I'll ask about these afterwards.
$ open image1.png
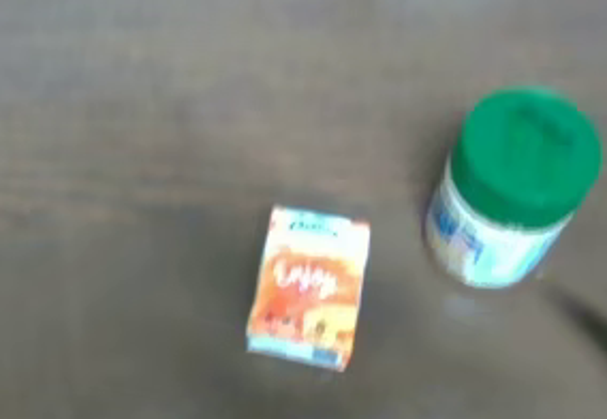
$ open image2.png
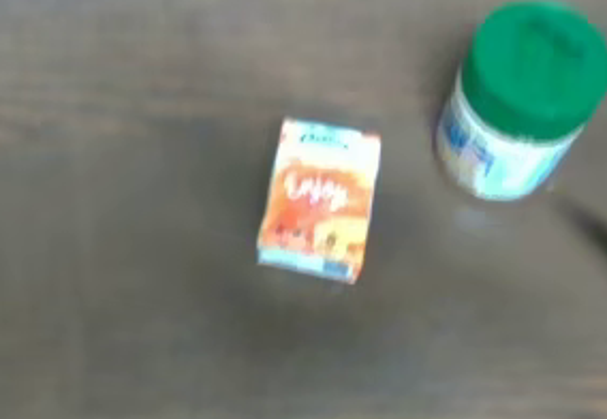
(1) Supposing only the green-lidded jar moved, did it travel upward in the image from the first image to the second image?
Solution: yes
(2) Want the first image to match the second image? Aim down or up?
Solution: down
